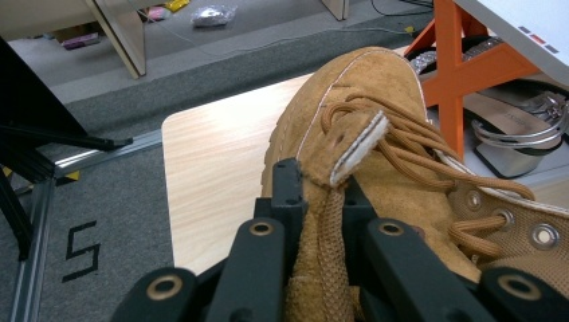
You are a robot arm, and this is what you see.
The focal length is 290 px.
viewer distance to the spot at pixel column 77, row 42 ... 184.1 centimeters.
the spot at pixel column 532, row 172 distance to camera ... 32.9 centimeters.
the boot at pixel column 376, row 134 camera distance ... 9.1 centimeters.
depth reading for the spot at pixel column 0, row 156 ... 105.8 centimeters.
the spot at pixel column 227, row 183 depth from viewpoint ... 37.2 centimeters.
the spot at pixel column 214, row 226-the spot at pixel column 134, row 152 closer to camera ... The spot at pixel column 214, row 226.
